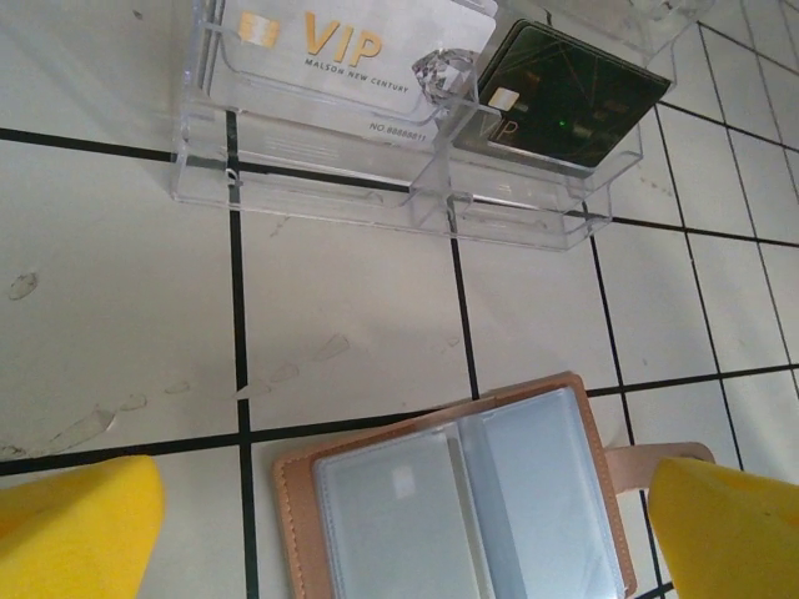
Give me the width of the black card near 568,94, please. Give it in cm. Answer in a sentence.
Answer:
The true width of the black card near 568,94 is 4.7 centimetres.
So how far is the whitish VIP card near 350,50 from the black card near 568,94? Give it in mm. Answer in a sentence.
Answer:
distance from the whitish VIP card near 350,50 to the black card near 568,94 is roughly 93 millimetres
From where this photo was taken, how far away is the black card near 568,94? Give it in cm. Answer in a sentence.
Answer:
Measured from the camera, the black card near 568,94 is 19.9 centimetres away.
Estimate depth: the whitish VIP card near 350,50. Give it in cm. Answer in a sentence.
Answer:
Measured from the camera, the whitish VIP card near 350,50 is 16.0 centimetres away.
